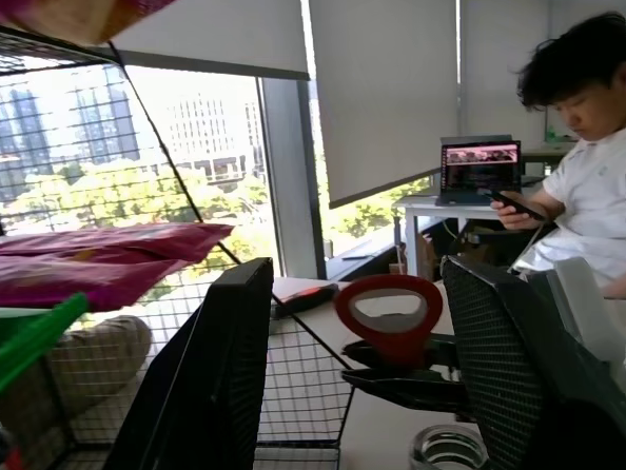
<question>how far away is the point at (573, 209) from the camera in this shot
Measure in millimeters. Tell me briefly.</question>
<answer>945 millimeters from the camera.</answer>
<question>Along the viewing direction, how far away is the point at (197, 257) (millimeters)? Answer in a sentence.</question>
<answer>I'd estimate 236 millimeters.</answer>
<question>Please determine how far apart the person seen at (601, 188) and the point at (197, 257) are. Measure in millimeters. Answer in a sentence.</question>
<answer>That's roughly 983 millimeters.</answer>
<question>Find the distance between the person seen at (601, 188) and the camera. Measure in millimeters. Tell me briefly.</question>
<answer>911 millimeters.</answer>
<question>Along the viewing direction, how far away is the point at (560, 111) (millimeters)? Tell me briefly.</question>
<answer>916 millimeters, roughly.</answer>
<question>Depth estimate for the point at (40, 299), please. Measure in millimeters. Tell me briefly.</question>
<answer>Somewhere near 156 millimeters.</answer>
